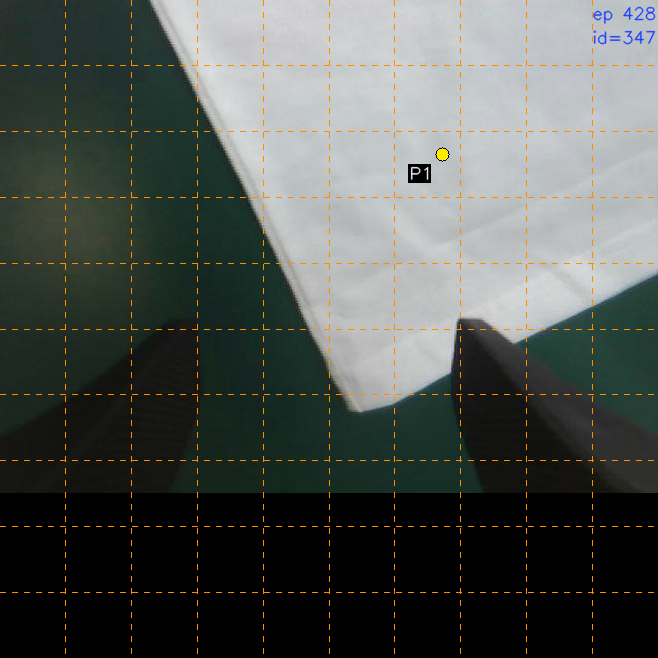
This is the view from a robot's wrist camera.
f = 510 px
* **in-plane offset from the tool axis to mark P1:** 0.045 metres to the right and 0.026 metres up
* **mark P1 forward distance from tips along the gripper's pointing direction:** 0.092 metres
